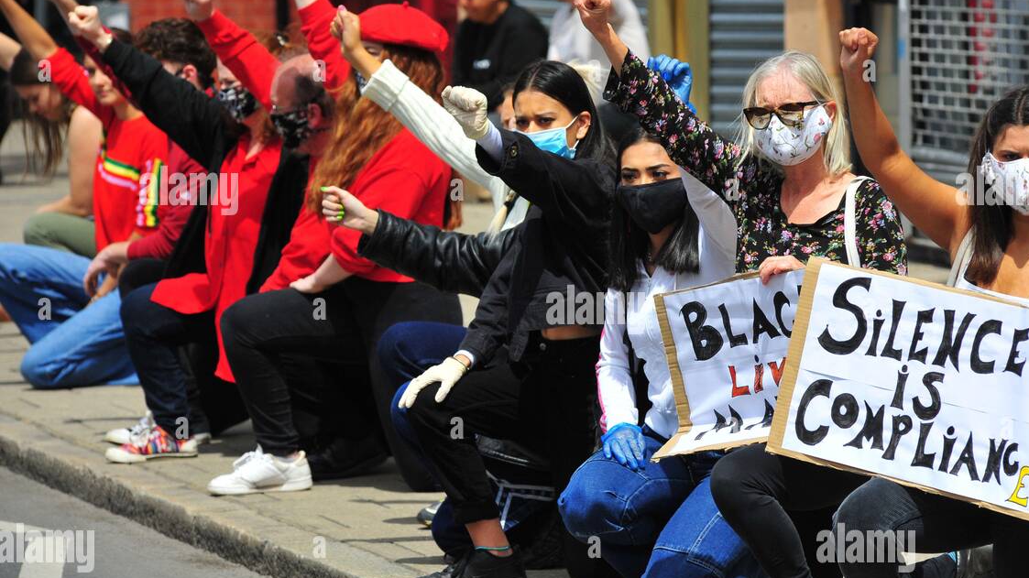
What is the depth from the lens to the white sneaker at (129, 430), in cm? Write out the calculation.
Edge pixels: (104, 441), (152, 416)
Physical size parallel to the image plane ≈ 23.9 cm
Apparent size = √((152 - 104)² + (441 - 416)²) = 54 px
Focal length ≈ 1830 px
Distance = focal length × physical size / apparent size = 1830 × 23.9 / 54 = 809.9 cm
